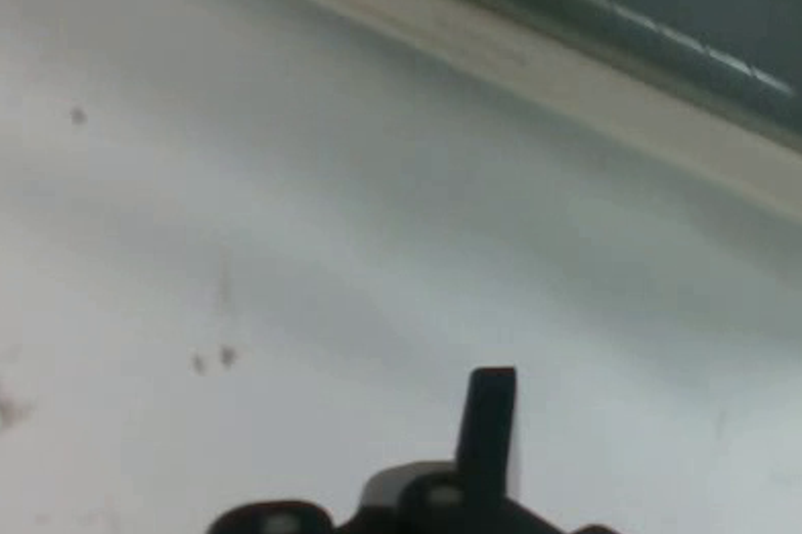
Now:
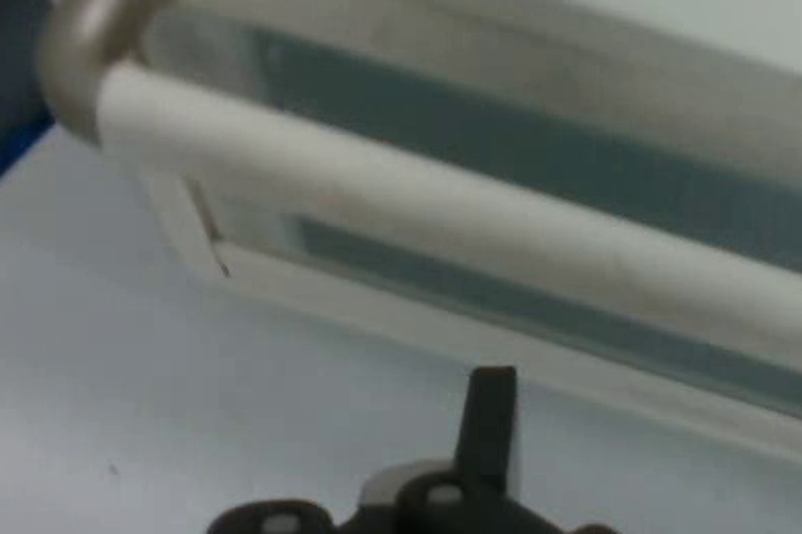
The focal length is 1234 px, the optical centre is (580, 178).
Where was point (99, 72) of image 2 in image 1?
out of view
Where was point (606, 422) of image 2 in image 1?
[405, 63]
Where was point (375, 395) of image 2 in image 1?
[174, 4]
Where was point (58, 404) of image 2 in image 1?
out of view
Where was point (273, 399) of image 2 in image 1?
out of view
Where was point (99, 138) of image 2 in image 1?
out of view
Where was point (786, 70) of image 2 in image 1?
out of view
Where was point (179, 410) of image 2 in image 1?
out of view
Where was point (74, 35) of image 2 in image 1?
out of view
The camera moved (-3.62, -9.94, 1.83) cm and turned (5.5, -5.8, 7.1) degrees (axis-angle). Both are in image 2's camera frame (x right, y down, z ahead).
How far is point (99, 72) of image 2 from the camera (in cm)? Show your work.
Same point in image 1: out of view, so can't triangulate
Depth ≈ 27.4 cm
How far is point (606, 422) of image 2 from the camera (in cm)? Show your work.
Same point in image 1: (405, 63)
Lens distortion: small
Corrected for the turn = (405, 63) rotated by (-5.5, 5.8, -7.1) degrees = (526, 197)
Disparity in y = 197 − 422 = -225 px
Pixels from centre = 197 − 178 = 19 px
Depth = (focal length × move down − pixels from centre × move ahead) ÷ disparity = (1234 × (-9.94) − 19 × 1.83) ÷ (-225) = (-12265.96 − 34.77) ÷ (-225) = -12300.73 ÷ (-225) = 54.7 cm
